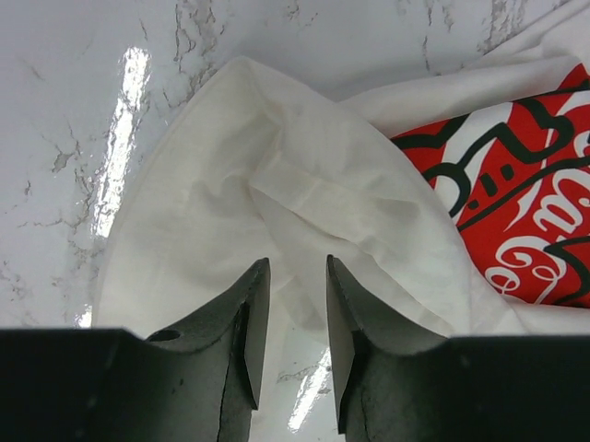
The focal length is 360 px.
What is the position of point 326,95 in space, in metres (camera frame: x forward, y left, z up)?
(0.186, -0.014, 0.066)

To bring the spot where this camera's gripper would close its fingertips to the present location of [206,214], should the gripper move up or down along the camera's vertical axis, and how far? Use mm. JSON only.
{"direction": "up", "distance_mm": 23}

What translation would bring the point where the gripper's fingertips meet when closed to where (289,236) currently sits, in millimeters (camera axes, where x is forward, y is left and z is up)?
(45, 4, 11)

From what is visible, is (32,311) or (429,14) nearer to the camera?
(429,14)

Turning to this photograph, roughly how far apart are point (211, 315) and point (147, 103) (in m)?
0.12

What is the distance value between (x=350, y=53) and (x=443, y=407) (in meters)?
0.18

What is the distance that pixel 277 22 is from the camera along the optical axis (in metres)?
0.17

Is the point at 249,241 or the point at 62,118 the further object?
the point at 249,241

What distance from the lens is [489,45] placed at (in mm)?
194

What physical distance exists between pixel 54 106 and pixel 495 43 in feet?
0.73

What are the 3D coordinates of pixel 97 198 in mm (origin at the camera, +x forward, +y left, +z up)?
(182, 103, 12)

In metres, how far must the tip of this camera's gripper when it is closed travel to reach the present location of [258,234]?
0.06

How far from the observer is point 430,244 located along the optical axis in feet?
0.61

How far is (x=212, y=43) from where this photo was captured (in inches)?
6.46

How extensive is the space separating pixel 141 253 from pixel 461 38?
0.682 ft

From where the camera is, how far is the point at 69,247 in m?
0.19

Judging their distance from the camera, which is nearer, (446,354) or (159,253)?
(446,354)

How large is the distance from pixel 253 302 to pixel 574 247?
0.26 metres

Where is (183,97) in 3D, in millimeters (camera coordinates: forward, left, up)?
(171, 55, 60)

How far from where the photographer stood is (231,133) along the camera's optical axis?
0.601ft

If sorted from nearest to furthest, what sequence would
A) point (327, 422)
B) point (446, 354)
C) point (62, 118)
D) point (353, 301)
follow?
point (446, 354), point (353, 301), point (62, 118), point (327, 422)

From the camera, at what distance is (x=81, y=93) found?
161 mm

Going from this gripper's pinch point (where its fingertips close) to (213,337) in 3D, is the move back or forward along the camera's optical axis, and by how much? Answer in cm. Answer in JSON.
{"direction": "back", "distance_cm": 7.7}

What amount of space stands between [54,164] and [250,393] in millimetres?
148

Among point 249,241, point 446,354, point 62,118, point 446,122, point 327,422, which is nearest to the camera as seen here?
point 446,354

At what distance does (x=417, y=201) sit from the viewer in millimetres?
176

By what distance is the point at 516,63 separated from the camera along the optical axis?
20.0cm
